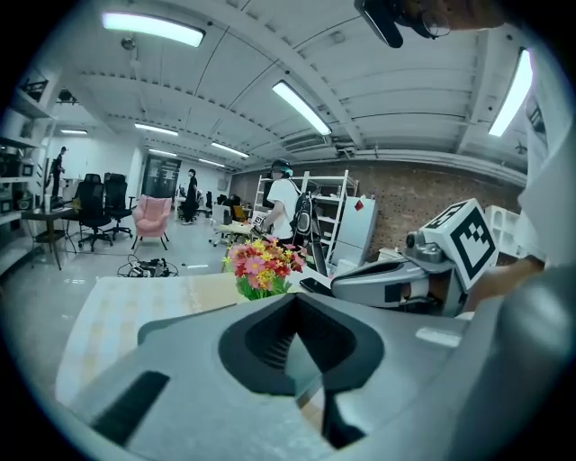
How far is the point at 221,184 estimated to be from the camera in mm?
5182

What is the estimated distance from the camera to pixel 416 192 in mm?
2041

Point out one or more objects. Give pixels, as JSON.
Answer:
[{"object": "flower", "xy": [259, 266]}]

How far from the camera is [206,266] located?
1.807 metres

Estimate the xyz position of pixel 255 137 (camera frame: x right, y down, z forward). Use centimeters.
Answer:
(-108.3, -263.1, 337.6)

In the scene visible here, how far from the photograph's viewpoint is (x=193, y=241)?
8.277 ft

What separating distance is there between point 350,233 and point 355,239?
0.490 feet

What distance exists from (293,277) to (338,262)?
1949 mm

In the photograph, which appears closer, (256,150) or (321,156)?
(321,156)

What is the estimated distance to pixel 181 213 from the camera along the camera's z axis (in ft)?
13.601

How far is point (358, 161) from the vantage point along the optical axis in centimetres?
282.1

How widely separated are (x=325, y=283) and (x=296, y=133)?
11.261 ft

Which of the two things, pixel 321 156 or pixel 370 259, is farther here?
pixel 321 156

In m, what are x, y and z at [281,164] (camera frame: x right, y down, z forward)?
(-0.120, -0.660, 1.297)

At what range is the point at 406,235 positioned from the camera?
2167 mm

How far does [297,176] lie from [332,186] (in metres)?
1.339

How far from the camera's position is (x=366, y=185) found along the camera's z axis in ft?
8.915

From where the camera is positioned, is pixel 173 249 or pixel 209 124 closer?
pixel 173 249
